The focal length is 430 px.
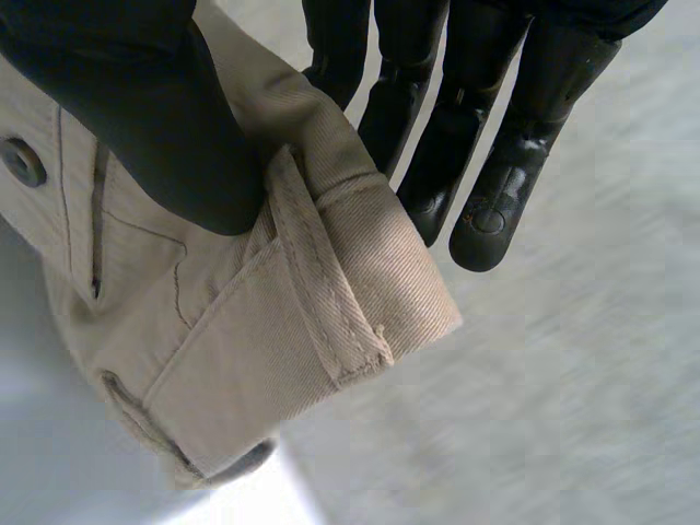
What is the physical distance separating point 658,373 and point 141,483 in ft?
1.785

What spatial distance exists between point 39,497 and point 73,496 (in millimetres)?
23

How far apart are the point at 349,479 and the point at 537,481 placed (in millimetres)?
224

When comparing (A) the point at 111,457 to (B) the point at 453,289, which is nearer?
(A) the point at 111,457

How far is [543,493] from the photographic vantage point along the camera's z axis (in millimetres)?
495

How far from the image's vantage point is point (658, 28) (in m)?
0.505

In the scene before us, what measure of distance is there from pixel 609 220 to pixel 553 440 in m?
0.264

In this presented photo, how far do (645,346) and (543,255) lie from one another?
0.150m

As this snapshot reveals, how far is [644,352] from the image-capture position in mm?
483

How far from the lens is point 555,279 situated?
0.507 meters

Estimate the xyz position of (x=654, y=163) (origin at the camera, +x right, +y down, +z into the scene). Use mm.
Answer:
(358, -111, 495)

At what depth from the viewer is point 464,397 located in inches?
20.44

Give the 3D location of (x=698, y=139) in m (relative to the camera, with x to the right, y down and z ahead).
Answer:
(0.401, -0.136, 0.486)

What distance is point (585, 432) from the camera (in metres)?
0.489

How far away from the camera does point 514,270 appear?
1.697 ft

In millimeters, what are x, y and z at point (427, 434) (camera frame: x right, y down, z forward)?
(99, 215, 525)

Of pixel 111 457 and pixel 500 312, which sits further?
pixel 500 312

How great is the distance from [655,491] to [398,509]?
28.7 centimetres

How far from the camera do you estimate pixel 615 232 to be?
0.498m

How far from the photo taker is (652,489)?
472 mm
